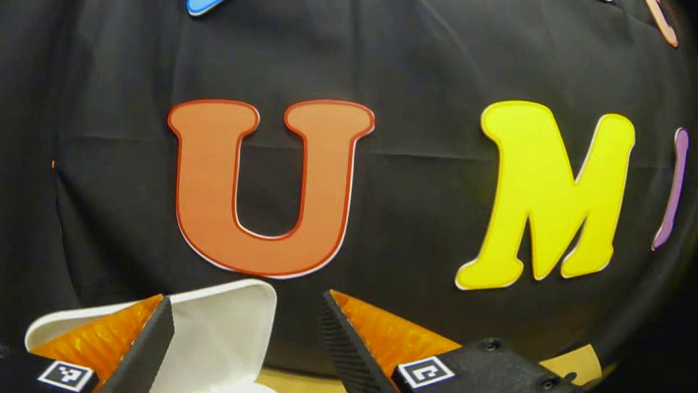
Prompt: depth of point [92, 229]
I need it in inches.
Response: about 17.1 inches

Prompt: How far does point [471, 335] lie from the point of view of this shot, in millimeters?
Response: about 453 millimeters

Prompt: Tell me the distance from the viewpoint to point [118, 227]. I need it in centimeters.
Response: about 43.3 centimeters

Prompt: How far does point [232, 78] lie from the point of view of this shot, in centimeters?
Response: about 40.5 centimeters

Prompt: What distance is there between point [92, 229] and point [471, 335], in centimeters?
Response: about 70.2 centimeters

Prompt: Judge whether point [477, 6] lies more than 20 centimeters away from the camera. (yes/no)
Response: yes

